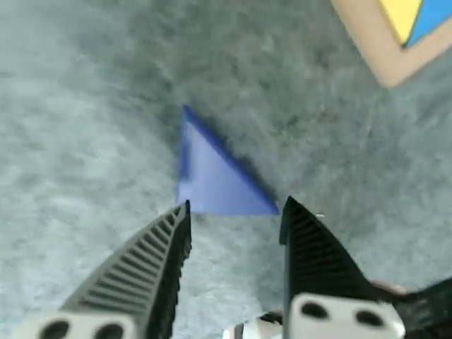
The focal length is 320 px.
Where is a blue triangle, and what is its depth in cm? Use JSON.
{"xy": [217, 186], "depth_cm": 13.9}
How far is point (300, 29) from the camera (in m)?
0.108
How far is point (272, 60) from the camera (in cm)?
11.5
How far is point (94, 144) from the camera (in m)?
0.131
